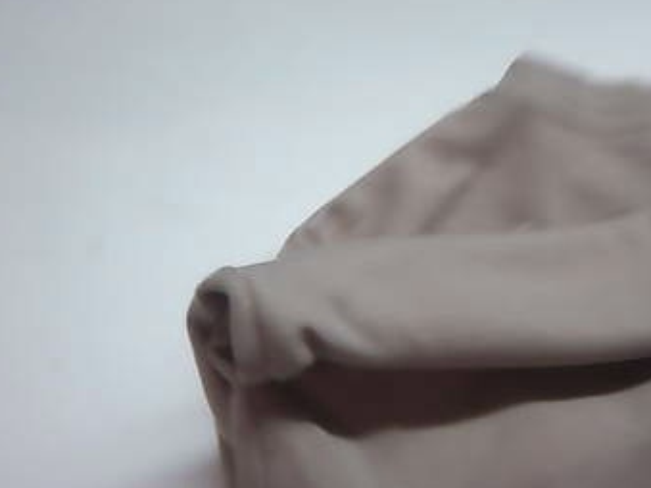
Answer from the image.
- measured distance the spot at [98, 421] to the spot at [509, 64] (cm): 23
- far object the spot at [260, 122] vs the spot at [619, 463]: spot at [260, 122]
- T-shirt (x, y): [598, 412]
